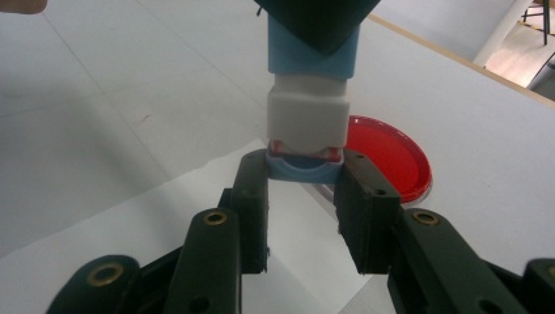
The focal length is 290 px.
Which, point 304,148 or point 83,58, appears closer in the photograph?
point 304,148

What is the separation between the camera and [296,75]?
76 millimetres

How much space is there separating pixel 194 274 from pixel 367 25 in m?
0.44

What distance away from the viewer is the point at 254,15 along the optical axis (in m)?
0.35

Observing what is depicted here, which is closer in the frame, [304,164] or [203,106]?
[304,164]

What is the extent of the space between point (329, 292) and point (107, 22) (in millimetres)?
300

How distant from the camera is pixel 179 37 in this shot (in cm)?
27.7

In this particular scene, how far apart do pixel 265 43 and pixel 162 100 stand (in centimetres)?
14.3

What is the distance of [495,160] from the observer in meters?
0.23

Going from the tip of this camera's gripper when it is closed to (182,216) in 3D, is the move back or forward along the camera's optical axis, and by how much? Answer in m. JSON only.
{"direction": "forward", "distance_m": 0.031}

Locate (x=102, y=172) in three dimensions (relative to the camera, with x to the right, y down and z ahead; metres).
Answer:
(-0.095, 0.008, 0.154)

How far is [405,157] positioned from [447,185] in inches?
1.56

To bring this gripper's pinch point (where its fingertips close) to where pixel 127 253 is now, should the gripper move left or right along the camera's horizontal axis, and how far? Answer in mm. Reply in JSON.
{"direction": "left", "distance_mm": 76}

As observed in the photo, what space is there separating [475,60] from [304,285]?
1.75 meters

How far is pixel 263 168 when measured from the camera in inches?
3.44

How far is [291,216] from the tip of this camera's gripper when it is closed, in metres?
0.05

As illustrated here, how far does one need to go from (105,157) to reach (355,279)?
0.491 ft

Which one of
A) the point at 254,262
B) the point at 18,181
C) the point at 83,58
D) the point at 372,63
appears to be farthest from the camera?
the point at 372,63

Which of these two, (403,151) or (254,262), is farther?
(403,151)

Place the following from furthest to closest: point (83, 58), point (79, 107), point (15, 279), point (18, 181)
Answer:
1. point (83, 58)
2. point (79, 107)
3. point (18, 181)
4. point (15, 279)

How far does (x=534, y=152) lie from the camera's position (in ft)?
0.81

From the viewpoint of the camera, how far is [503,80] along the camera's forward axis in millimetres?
399

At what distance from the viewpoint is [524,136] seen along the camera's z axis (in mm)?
264

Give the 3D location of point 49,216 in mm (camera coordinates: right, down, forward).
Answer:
(-107, 28, 132)

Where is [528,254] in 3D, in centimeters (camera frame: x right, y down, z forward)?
(14.9, 5.8, 16.8)

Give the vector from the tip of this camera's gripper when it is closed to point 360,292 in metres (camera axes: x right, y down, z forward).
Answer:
(0.030, 0.057, 0.021)

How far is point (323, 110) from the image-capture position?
3.14 inches
